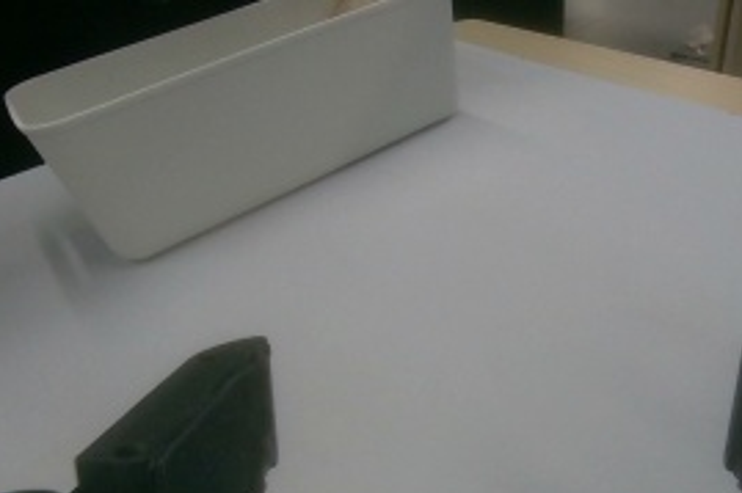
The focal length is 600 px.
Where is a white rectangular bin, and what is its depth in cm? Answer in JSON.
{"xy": [205, 117], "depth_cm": 33.8}
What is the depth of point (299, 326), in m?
0.299
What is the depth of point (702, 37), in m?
2.161
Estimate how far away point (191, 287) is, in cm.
33.6
